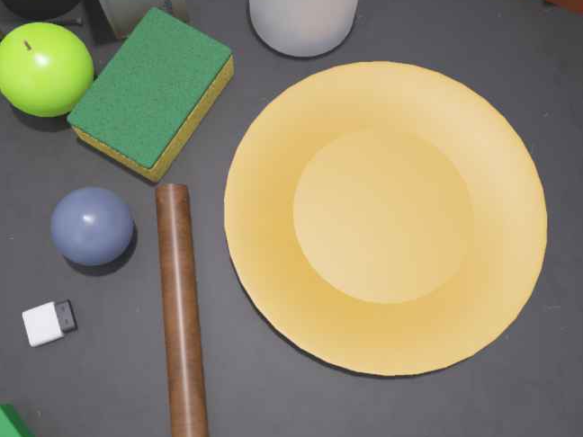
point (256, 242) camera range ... 47.8 cm
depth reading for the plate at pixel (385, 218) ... 49.6 cm
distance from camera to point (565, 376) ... 47.4 cm
